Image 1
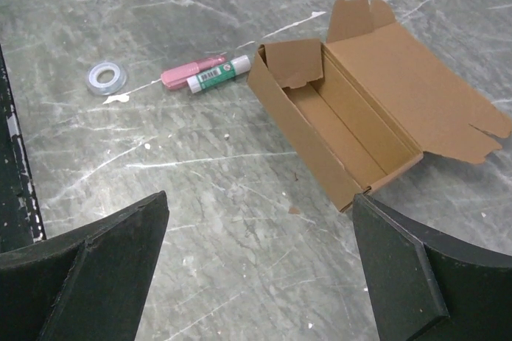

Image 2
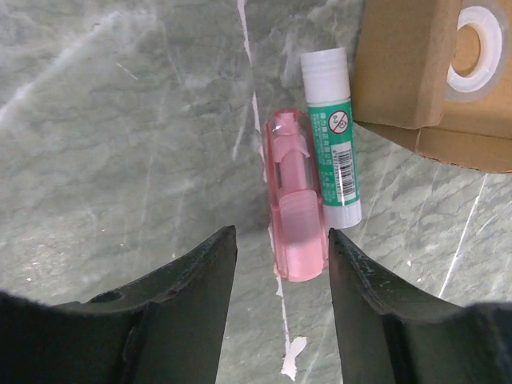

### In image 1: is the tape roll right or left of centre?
Left.

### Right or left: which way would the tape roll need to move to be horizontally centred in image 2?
Left.

